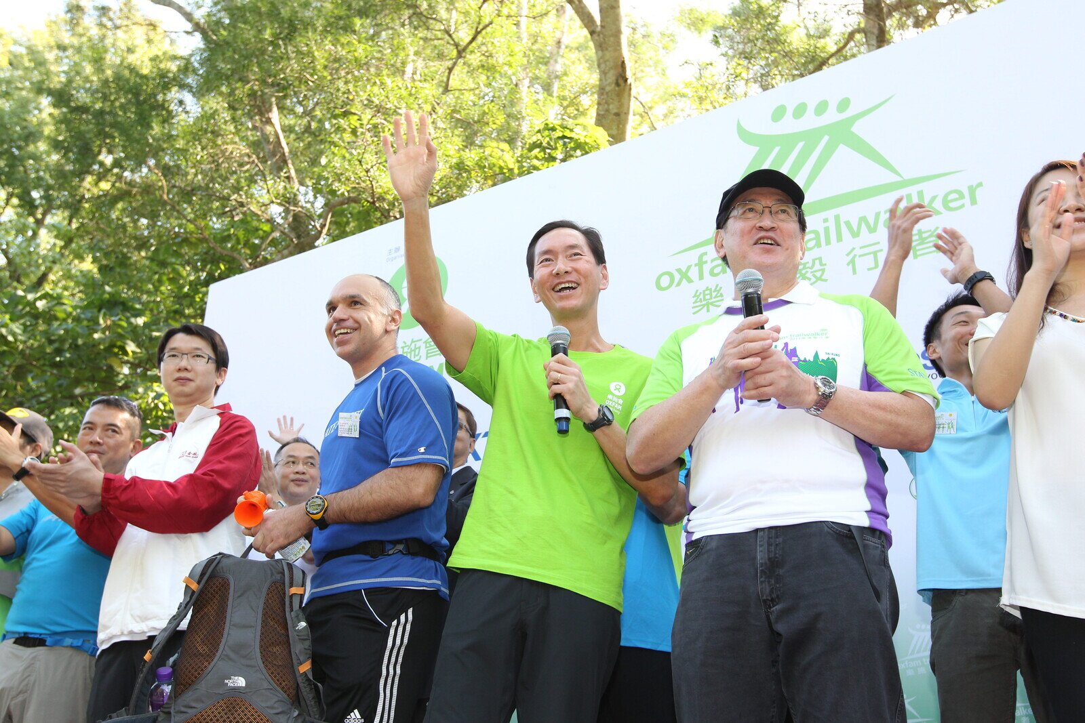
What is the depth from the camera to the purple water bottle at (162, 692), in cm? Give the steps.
Edges: (167, 666), (154, 712)
Physical span across the view ≈ 11.8 cm
Span in pixels = √((167 − 154)² + (712 − 666)²) = 48 px
Focal length ≈ 940 px
Distance from the camera = focal length × physical span ÷ span in pixels = 940 × 11.8 ÷ 48 = 231.1 cm
